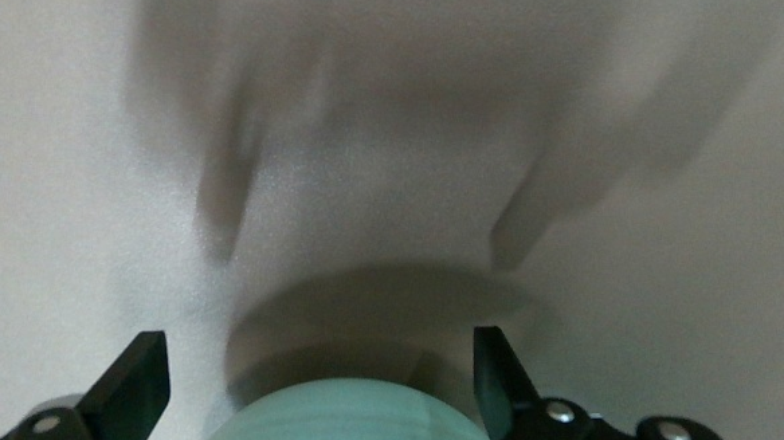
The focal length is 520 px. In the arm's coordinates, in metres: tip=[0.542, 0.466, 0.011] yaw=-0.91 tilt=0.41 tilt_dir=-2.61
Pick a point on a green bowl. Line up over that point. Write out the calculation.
Green bowl: at (341, 425)
Going straight down, the gripper lands at: (327, 303)
Error right in the image ≈ 0.008 m
Error up in the image ≈ -0.010 m
Image right, in the arm's axes = (cos(yaw), sin(yaw)) = (cos(-0.91), sin(-0.91)) = (0.614, -0.790)
Image up, in the arm's axes = (-sin(yaw), cos(yaw)) = (0.790, 0.614)
Move = error right * image right + error up * image up = 0.008 * (0.614, -0.790) + (-0.010) * (0.790, 0.614) = (-0.003, -0.012) m
New position = tip + move = (0.542, 0.466) + (-0.003, -0.012) = (0.539, 0.454) m
Distance to move = sqrt((-0.003)^2 + (-0.012)^2) = 0.012 m
Lined up before the move (within 0.02 m)? 0.012 < 0.02, so yes
